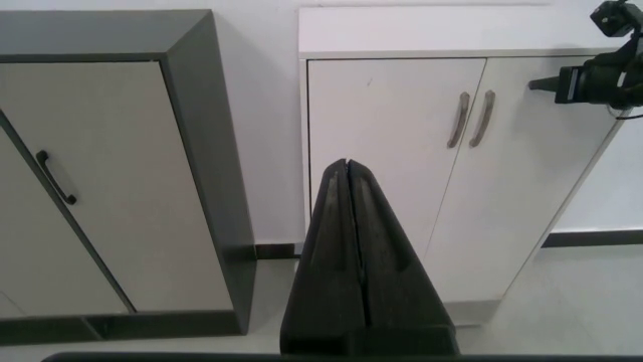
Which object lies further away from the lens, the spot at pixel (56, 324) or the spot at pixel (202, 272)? The spot at pixel (56, 324).
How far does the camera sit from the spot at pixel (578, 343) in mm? 846 mm.
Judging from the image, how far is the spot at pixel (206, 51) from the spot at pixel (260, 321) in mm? 682 mm.
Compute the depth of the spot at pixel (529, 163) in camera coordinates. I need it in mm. 530 mm.
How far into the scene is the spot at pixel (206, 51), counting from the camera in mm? 566 mm.
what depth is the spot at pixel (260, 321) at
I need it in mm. 888 mm.
